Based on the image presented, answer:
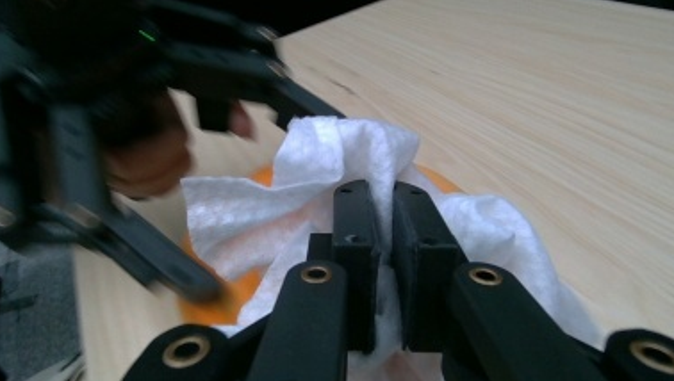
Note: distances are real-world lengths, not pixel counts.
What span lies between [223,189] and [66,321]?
1.245 metres

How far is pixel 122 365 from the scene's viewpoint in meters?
0.202

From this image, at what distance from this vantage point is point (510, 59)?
377 mm

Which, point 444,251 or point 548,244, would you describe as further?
point 548,244

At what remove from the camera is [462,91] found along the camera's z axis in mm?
347

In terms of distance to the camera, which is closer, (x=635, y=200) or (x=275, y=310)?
(x=275, y=310)

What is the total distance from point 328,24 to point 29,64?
1.456 feet

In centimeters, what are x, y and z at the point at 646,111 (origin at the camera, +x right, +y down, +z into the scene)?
(23.3, -6.0, 28.8)

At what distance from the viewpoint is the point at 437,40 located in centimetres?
43.5

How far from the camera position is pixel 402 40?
1.474 feet

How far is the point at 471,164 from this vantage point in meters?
0.274

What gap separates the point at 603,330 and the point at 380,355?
5.96 inches

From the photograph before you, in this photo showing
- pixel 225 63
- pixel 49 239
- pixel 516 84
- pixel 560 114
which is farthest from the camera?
pixel 516 84

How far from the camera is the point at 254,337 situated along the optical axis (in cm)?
6.5

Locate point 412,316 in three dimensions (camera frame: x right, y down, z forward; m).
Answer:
(0.015, 0.025, 0.078)

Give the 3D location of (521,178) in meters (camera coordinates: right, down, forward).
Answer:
(0.123, -0.008, 0.257)

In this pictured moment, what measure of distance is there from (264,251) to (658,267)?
203 millimetres

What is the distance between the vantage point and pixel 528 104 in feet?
1.042

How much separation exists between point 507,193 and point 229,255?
19.6cm

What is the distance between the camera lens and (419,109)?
1.103 ft

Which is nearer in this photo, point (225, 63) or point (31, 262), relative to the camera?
point (225, 63)

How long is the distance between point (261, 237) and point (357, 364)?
0.050 metres

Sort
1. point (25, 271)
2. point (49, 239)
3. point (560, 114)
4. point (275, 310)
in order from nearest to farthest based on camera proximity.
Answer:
point (275, 310), point (49, 239), point (560, 114), point (25, 271)
